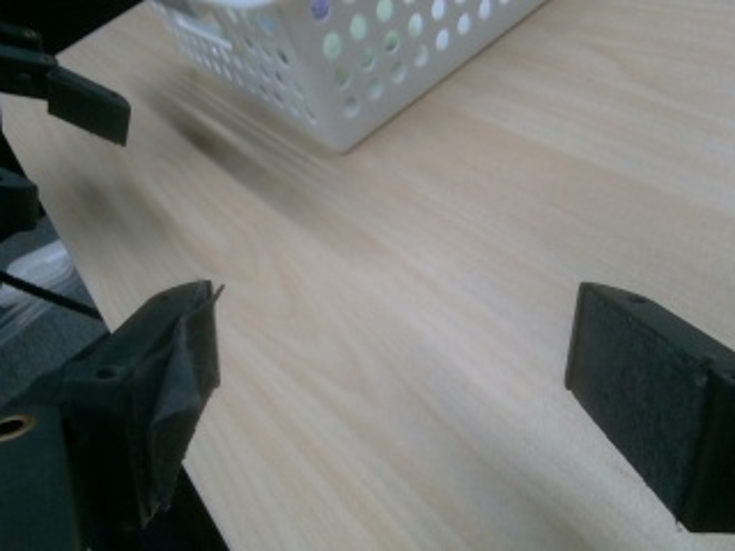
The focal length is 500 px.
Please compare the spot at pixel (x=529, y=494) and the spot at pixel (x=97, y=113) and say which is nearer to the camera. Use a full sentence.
From the camera's viewpoint, the closer of the spot at pixel (x=529, y=494) and the spot at pixel (x=97, y=113) is the spot at pixel (x=529, y=494).

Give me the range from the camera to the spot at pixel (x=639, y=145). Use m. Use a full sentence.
In camera coordinates, the spot at pixel (x=639, y=145) has a depth of 0.200 m.

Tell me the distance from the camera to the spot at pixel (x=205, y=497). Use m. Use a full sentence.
Relative to the camera, the spot at pixel (x=205, y=497) sits at a depth of 0.159 m.

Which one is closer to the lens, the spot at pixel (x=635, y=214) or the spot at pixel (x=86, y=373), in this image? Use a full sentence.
Out of the spot at pixel (x=635, y=214) and the spot at pixel (x=86, y=373), closest to the camera is the spot at pixel (x=86, y=373).

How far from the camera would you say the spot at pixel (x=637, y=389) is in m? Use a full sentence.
Along the camera's viewing axis, the spot at pixel (x=637, y=389) is 0.080 m out.

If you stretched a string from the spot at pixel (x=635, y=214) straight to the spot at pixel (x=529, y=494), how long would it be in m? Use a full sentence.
The direct distance between the spot at pixel (x=635, y=214) and the spot at pixel (x=529, y=494) works out to 0.106 m.

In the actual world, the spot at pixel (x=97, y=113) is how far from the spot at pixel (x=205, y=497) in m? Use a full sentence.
A straight line from the spot at pixel (x=97, y=113) to the spot at pixel (x=205, y=497) would be 0.186 m long.

